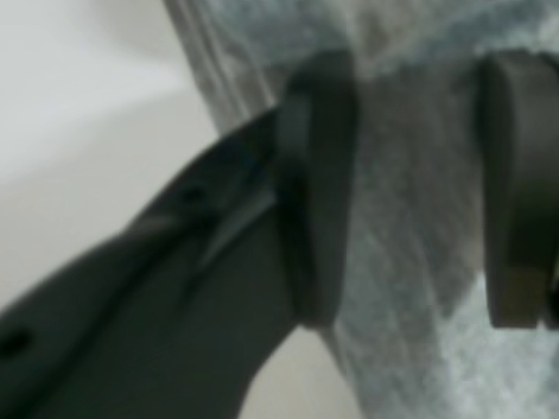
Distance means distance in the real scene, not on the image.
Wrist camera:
- spatial distance pixel <133, 145> to pixel <45, 78>: 2.0 centimetres.
- range to pixel <0, 20>: 12.9 centimetres.
- dist pixel <30, 151> to pixel <68, 152>: 0.8 centimetres.
- measured depth of pixel <68, 152>: 13.7 centimetres.
- measured depth of pixel <133, 145>: 13.2 centimetres.
- pixel <45, 78> depth (from camera): 13.1 centimetres.
- pixel <118, 217> camera distance: 14.0 centimetres.
- depth reading for pixel <116, 196>: 13.8 centimetres.
